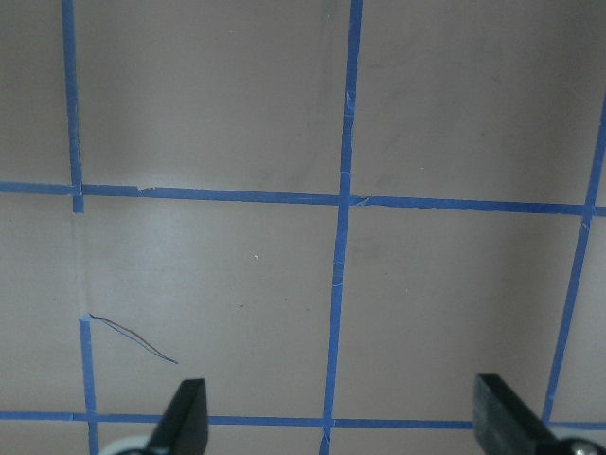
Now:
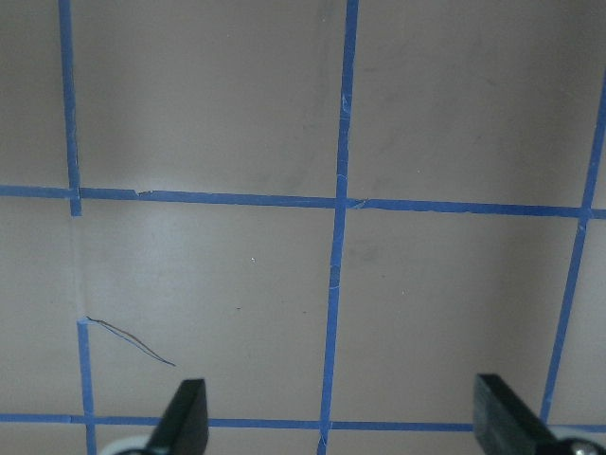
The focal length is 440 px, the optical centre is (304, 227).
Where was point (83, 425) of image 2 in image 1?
[85, 423]
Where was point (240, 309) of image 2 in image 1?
[243, 306]
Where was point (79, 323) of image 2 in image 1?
[81, 321]
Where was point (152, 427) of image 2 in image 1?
[154, 425]
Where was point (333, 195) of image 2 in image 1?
[337, 192]
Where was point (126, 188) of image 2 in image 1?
[128, 184]
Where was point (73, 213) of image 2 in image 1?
[75, 210]
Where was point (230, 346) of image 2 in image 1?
[233, 344]
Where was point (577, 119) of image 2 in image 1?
[581, 117]
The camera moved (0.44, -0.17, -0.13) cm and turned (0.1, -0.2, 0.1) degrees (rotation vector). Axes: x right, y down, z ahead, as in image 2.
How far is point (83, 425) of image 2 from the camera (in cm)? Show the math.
Same point in image 1: (85, 423)
Lens distortion: small
With the camera's turn undone = (85, 423) rotated by (-0.1, 0.2, -0.1) degrees = (87, 424)
Shift in x = 87 - 83 = 4 px, too small to triangulate
Estimated depth ≈ 46.1 cm
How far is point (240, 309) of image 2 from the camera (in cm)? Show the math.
Same point in image 1: (243, 306)
Lens distortion: small
With the camera's turn undone = (243, 306) rotated by (-0.1, 0.2, -0.1) degrees = (245, 307)
Shift in x = 245 - 240 = 5 px, too small to triangulate
Estimated depth ≈ 43.7 cm
